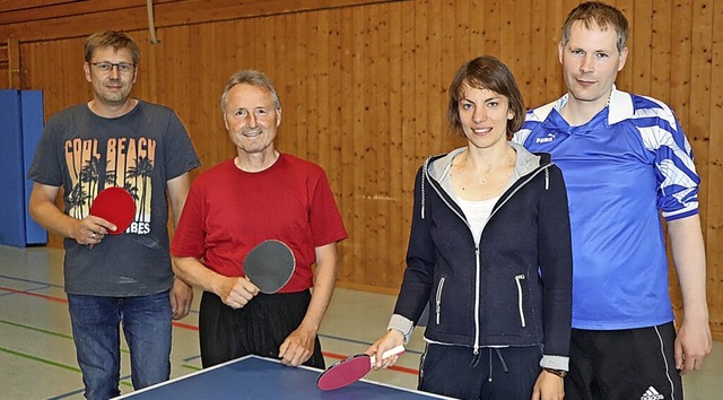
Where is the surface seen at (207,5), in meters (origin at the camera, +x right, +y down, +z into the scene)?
(-1.73, -2.18, 8.80)

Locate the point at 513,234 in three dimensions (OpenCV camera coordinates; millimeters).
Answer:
(397, 90, 2055)

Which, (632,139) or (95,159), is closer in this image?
(632,139)

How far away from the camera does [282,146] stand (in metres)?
8.30

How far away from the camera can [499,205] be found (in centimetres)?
207

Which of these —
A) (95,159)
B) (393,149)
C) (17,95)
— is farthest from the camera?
(17,95)

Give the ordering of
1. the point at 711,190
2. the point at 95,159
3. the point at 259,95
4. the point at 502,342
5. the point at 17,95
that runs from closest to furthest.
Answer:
the point at 502,342 → the point at 259,95 → the point at 95,159 → the point at 711,190 → the point at 17,95

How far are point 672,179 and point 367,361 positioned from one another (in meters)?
0.99

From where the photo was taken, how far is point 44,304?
23.3 feet

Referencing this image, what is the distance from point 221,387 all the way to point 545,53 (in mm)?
5042

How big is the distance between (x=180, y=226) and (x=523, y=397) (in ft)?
4.06

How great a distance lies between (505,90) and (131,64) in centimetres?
153

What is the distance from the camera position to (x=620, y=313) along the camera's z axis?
221cm

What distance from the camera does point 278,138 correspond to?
8.38m

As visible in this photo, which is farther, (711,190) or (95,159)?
(711,190)

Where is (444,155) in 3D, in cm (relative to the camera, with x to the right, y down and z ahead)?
(24, -13, 229)

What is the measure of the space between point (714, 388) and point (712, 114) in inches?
82.9

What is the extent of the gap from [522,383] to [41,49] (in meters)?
10.3

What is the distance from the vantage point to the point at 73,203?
3027 millimetres

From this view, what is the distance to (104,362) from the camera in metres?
2.97

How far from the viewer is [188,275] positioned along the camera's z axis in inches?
99.5

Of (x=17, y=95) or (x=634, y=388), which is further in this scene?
(x=17, y=95)

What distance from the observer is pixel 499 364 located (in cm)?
208
